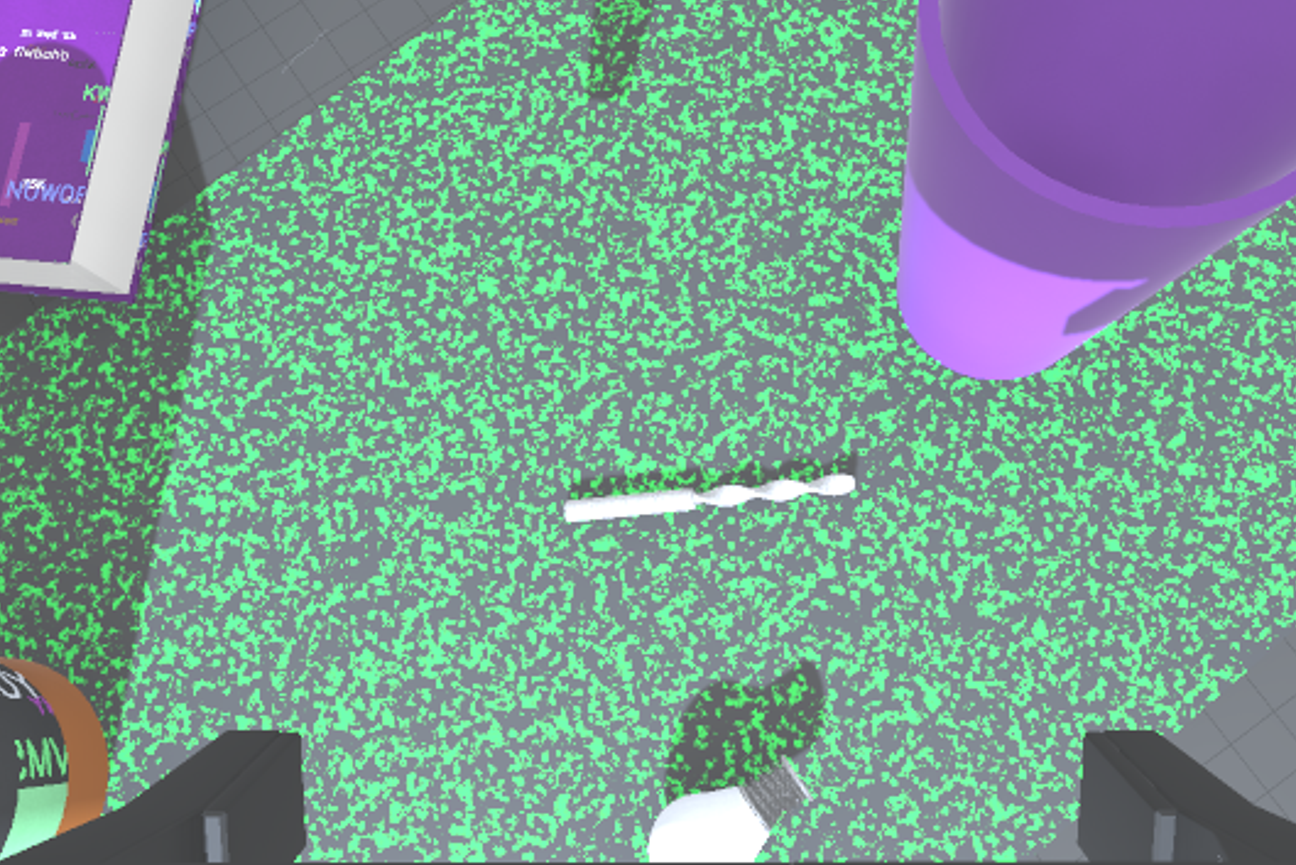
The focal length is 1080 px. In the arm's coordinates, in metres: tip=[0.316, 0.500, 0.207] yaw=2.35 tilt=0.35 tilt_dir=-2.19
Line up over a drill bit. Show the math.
Drill bit: pixel (692, 498)
Going straight down, the gripper lands at: (723, 744)
Error right in the image ≈ -0.007 m
Error up in the image ≈ 0.057 m
Image right, in the arm's axes = (cos(yaw), sin(yaw)) = (cos(2.35), sin(2.35)) = (-0.703, 0.711)
Image up, in the arm's axes = (-sin(yaw), cos(yaw)) = (-0.711, -0.703)
Move = error right * image right + error up * image up = -0.007 * (-0.703, 0.711) + 0.057 * (-0.711, -0.703) = (-0.036, -0.045) m
Target = tip + move = (0.316, 0.500) + (-0.036, -0.045) = (0.280, 0.455) m
Distance to move = sqrt((-0.036)^2 + (-0.045)^2) = 0.058 m
Already lined up (within 0.02 m)? 0.058 >= 0.02, so no
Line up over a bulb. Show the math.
Bulb: pixel (726, 819)
Going straight down, the gripper lands at: (723, 744)
Error right in the image ≈ 0.002 m
Error up in the image ≈ -0.014 m
Image right, in the arm's axes = (cos(yaw), sin(yaw)) = (cos(2.35), sin(2.35)) = (-0.703, 0.711)
Image up, in the arm's axes = (-sin(yaw), cos(yaw)) = (-0.711, -0.703)
Move = error right * image right + error up * image up = 0.002 * (-0.703, 0.711) + (-0.014) * (-0.711, -0.703) = (0.009, 0.011) m
Target = tip + move = (0.316, 0.500) + (0.009, 0.011) = (0.325, 0.511) m
Distance to move = sqrt(0.009^2 + 0.011^2) = 0.014 m
Already lined up (within 0.02 m)? 0.014 < 0.02, so yes
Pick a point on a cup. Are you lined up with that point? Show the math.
Cup: pixel (1120, 96)
Going straight down, the gripper lands at: (723, 744)
Error right in the image ≈ 0.082 m
Error up in the image ≈ 0.130 m
Image right, in the arm's axes = (cos(yaw), sin(yaw)) = (cos(2.35), sin(2.35)) = (-0.703, 0.711)
Image up, in the arm's axes = (-sin(yaw), cos(yaw)) = (-0.711, -0.703)
Move = error right * image right + error up * image up = 0.082 * (-0.703, 0.711) + 0.130 * (-0.711, -0.703) = (-0.150, -0.033) m
Target = tip + move = (0.316, 0.500) + (-0.150, -0.033) = (0.166, 0.467) m
Distance to move = sqrt((-0.150)^2 + (-0.033)^2) = 0.154 m
Lined up (within 0.02 m)? 0.154 >= 0.02, so no
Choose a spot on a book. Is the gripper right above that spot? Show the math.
Book: pixel (60, 77)
Going straight down, the gripper lands at: (723, 744)
Error right in the image ≈ -0.158 m
Error up in the image ≈ 0.155 m
Image right, in the arm's axes = (cos(yaw), sin(yaw)) = (cos(2.35), sin(2.35)) = (-0.703, 0.711)
Image up, in the arm's axes = (-sin(yaw), cos(yaw)) = (-0.711, -0.703)
Move = error right * image right + error up * image up = -0.158 * (-0.703, 0.711) + 0.155 * (-0.711, -0.703) = (0.001, -0.221) m
Target = tip + move = (0.316, 0.500) + (0.001, -0.221) = (0.317, 0.279) m
Distance to move = sqrt(0.001^2 + (-0.221)^2) = 0.221 m
Lined up (within 0.02 m)? 0.221 >= 0.02, so no
